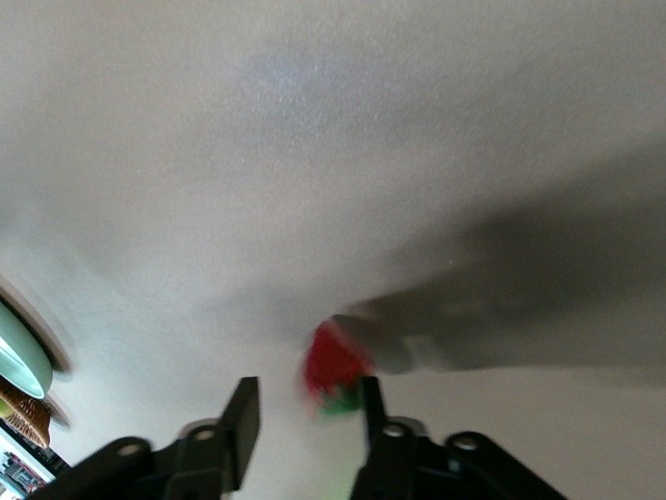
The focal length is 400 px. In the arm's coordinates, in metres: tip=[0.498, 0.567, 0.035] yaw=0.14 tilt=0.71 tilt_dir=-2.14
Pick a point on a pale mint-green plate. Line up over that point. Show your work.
Pale mint-green plate: pixel (28, 370)
Going straight down, the gripper lands at: (314, 389)
Error right in the image ≈ -0.371 m
Error up in the image ≈ -0.216 m (measured in the arm's xy plane; from this camera angle, the point appears above the landing spot)
Image right, in the arm's axes = (cos(yaw), sin(yaw)) = (cos(0.14), sin(0.14)) = (0.990, 0.140)
Image up, in the arm's axes = (-sin(yaw), cos(yaw)) = (-0.140, 0.990)
Move = error right × image right + error up × image up = -0.371 × (0.990, 0.140) + (-0.216) × (-0.140, 0.990) = (-0.337, -0.266) m
Goal = tip + move = (0.498, 0.567) + (-0.337, -0.266) = (0.161, 0.301) m
Length of the move = √((-0.337)² + (-0.266)²) = 0.429 m
Lined up to begin with (within 0.02 m)? 0.429 ≥ 0.02, so no
